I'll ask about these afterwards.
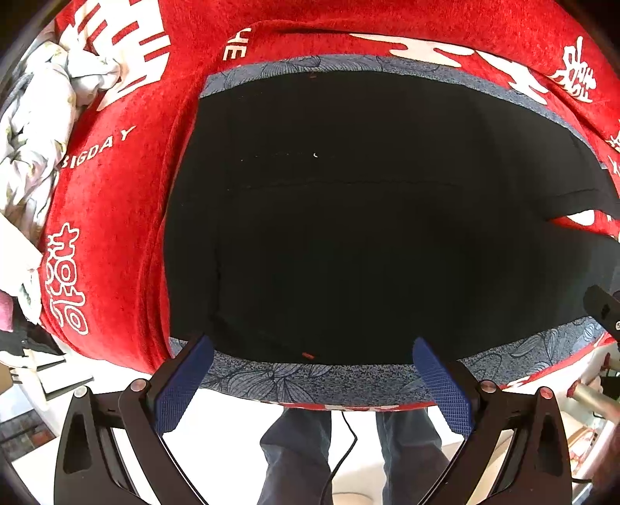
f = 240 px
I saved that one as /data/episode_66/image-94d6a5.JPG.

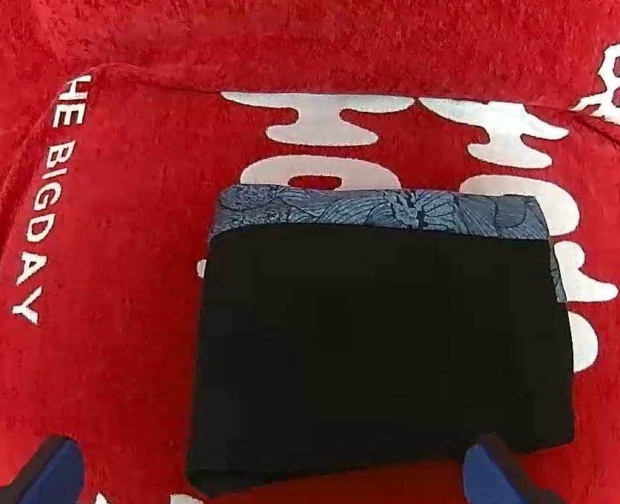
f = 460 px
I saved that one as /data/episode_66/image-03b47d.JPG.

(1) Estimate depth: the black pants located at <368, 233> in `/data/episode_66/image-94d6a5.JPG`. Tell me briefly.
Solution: Roughly 0.167 m.
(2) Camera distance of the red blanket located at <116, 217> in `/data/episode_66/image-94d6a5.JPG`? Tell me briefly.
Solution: 0.219 m or so.
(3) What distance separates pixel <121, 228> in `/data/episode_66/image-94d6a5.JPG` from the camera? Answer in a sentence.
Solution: That's 0.219 m.
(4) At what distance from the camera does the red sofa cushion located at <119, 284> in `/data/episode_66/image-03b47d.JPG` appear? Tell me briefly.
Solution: Roughly 0.361 m.
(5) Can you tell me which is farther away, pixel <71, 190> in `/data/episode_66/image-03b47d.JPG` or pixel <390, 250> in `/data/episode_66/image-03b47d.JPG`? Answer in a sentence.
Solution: Pixel <71, 190> in `/data/episode_66/image-03b47d.JPG` is further.
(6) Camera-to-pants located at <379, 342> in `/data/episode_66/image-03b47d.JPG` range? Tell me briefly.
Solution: Approximately 0.292 m.
